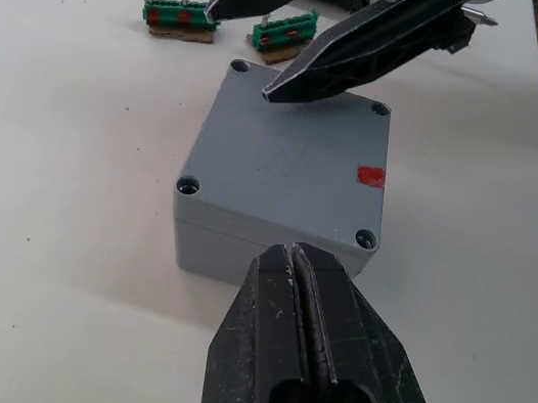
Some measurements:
1. How far away from the viewer does the lid sit?
It's 5.6 in away.
2. Is the lid's width under 5 in? True or false?
True.
